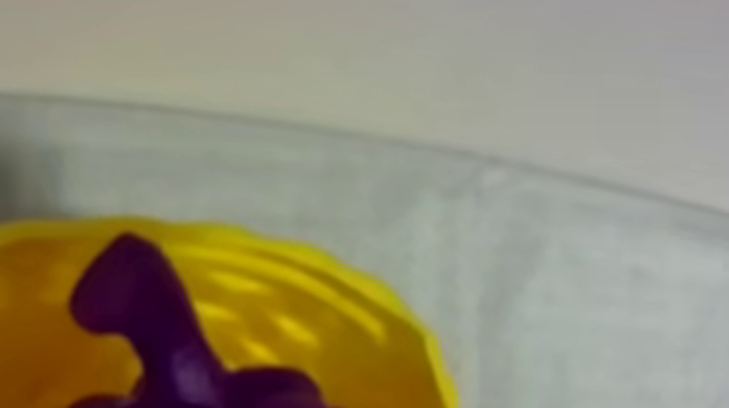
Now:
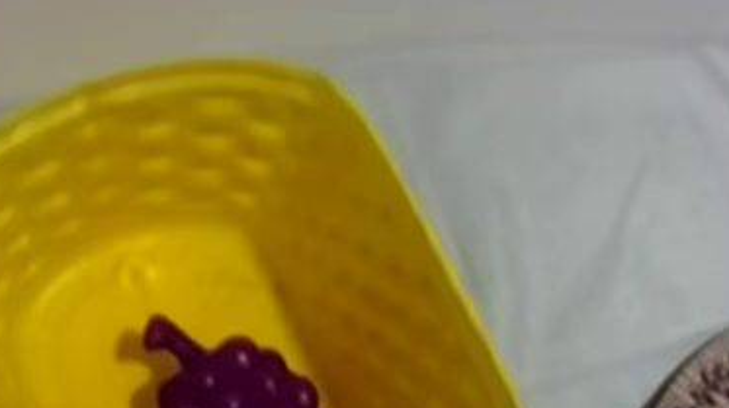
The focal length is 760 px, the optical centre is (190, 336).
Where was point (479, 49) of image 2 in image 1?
[591, 194]
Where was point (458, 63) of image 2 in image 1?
[561, 206]
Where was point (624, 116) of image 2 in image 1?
[719, 334]
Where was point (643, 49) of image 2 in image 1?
out of view
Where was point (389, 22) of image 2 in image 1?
[500, 126]
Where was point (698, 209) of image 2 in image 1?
out of view
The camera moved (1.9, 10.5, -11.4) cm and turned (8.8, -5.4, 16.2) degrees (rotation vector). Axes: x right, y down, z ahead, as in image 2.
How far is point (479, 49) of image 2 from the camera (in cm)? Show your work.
Same point in image 1: (591, 194)
Lens distortion: too large to triangulate
Depth by eye ≈ 42.4 cm
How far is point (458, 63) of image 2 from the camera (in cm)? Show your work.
Same point in image 1: (561, 206)
Lens distortion: too large to triangulate
Depth by eye ≈ 42.0 cm
